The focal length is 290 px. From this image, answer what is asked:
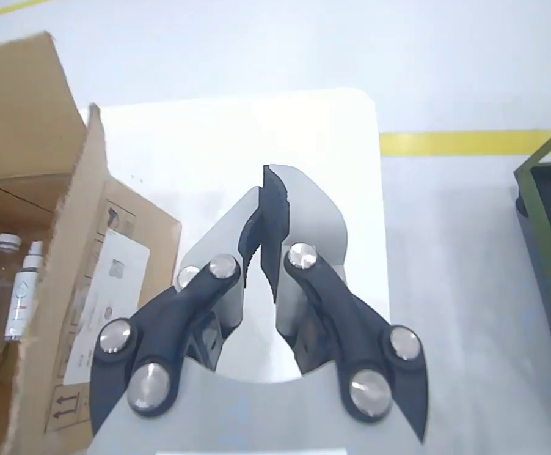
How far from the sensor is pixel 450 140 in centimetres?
100.9

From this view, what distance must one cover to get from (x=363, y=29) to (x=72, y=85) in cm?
156.2

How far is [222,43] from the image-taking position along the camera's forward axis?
4.514ft

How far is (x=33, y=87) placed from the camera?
22.4 centimetres

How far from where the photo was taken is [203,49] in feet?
4.546

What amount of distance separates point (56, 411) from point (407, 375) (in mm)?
278

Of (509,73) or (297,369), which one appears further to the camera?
(509,73)

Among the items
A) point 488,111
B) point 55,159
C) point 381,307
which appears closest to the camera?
point 55,159

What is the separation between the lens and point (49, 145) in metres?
0.262

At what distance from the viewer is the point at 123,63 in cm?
146.5

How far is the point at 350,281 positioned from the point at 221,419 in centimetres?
31.2

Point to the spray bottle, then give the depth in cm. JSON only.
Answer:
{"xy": [24, 293], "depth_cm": 38.9}

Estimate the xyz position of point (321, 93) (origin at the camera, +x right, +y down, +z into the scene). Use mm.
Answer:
(71, -210, 438)

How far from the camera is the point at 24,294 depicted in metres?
0.389

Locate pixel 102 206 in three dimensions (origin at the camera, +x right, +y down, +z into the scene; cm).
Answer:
(-15.5, -1.9, 25.7)

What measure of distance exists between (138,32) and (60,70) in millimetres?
1762

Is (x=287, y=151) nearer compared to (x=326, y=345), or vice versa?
(x=326, y=345)

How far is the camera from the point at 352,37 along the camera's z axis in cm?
123.5
